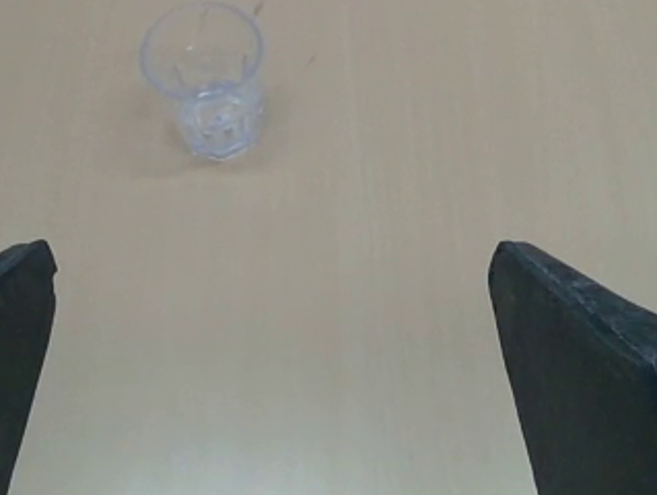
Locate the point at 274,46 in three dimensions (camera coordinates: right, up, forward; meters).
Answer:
(-0.033, 0.124, 0.487)

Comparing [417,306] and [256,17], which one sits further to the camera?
[256,17]

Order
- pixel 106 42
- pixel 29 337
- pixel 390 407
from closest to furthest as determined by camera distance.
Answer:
pixel 29 337 → pixel 390 407 → pixel 106 42

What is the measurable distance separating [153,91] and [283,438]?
21.9cm

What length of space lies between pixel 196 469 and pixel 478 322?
6.05 inches

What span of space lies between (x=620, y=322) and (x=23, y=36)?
481mm

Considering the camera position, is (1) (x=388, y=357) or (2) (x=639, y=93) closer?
(1) (x=388, y=357)

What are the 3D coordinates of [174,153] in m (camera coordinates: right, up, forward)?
(-0.089, 0.054, 0.458)

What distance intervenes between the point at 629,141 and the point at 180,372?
0.901 ft

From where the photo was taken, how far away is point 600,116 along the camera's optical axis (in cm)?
45.9

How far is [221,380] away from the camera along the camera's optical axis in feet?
1.318

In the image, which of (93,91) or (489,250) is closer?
(489,250)

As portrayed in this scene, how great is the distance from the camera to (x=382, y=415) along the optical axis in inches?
15.49

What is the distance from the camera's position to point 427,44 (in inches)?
19.06

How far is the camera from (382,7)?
1.634ft

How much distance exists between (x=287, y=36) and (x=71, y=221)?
0.566 ft

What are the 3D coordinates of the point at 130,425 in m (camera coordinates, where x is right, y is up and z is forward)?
(-0.095, -0.085, 0.394)

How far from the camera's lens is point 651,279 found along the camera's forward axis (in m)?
0.417

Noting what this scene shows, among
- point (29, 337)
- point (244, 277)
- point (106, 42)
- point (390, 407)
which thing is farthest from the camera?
point (106, 42)

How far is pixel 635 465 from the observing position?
93 millimetres

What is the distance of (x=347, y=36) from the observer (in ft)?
1.606

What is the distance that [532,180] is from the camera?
444mm

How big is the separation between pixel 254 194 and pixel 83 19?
17.5 centimetres
